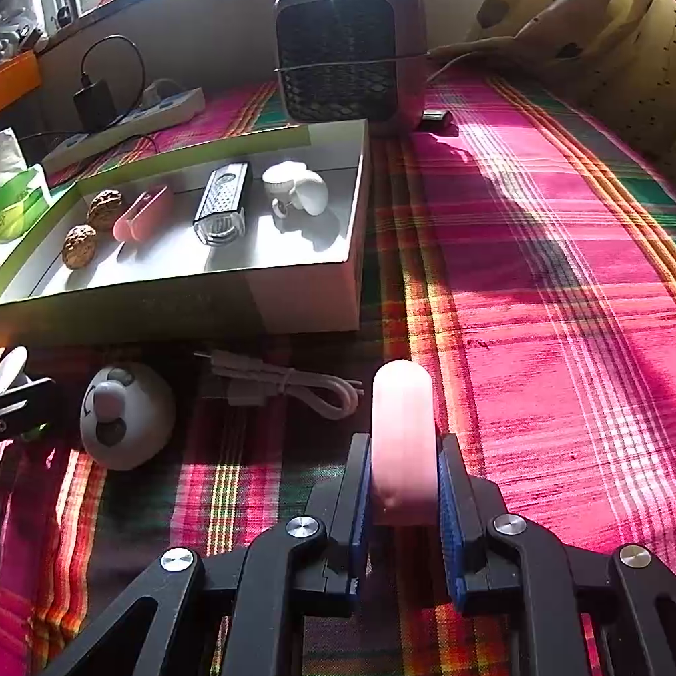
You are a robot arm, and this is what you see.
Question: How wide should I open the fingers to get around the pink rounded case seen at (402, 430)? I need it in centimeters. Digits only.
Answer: 1.8

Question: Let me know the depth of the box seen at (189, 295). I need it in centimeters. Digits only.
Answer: 14.2

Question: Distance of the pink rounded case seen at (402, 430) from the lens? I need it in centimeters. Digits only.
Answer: 11.0

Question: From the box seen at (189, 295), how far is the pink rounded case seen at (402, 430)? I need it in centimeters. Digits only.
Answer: 9.7

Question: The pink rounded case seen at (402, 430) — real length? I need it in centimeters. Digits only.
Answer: 4.7

